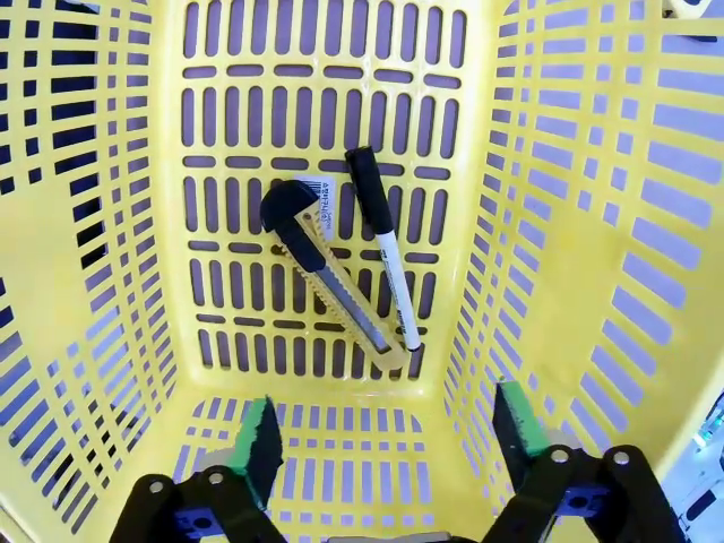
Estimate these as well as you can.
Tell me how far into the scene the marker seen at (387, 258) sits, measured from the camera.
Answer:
23.9 cm
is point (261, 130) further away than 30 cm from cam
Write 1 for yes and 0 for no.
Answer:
0
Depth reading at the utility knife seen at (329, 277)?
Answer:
24.4 cm
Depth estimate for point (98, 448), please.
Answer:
17.6 cm
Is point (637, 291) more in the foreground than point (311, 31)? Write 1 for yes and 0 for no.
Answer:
1
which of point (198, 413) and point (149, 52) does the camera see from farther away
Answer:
Point (198, 413)
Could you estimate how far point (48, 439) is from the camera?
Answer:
13.7 cm
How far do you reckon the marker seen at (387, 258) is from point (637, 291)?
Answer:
15.0 cm
